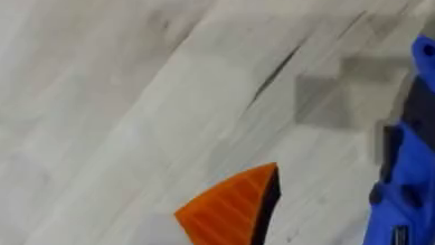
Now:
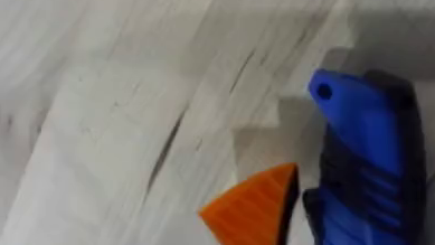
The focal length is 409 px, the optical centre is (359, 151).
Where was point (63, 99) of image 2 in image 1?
[212, 17]
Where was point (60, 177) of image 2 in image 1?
[189, 77]
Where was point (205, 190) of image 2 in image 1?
[296, 111]
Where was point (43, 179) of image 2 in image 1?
[174, 76]
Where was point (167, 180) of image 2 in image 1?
[270, 97]
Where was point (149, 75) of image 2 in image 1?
[282, 12]
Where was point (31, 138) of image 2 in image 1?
[177, 42]
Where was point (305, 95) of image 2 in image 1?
[395, 52]
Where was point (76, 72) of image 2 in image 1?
out of view
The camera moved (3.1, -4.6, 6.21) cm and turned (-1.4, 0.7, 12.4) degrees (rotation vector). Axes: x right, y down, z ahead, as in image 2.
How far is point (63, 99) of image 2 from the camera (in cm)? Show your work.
Match in image 1: (212, 17)
Lens distortion: small
Without the rotation = (212, 17) rotated by (1.4, -0.7, -12.4) degrees = (178, 41)
Shift in x = 178 - 63 = 115 px
Pixels from centre = 178 - 359 = -181 px
Depth = (focal length * move right - pixels from centre * move ahead) / shift = (409 * 3.1 - (-181) * 6.21) / 115 = (1267.9 - (-1124.01)) / 115 = 2391.91 / 115 = 20.8 cm
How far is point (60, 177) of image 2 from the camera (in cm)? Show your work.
Match in image 1: (189, 77)
Lens distortion: small
Without the rotation = (189, 77) rotated by (1.4, -0.7, -12.4) degrees = (169, 105)
Shift in x = 169 - 60 = 109 px
Pixels from centre = 169 - 359 = -190 px
Depth = (focal length * move right - pixels from centre * move ahead) / shift = (409 * 3.1 - (-190) * 6.21) / 109 = (1267.9 - (-1179.9)) / 109 = 2447.8 / 109 = 22.5 cm
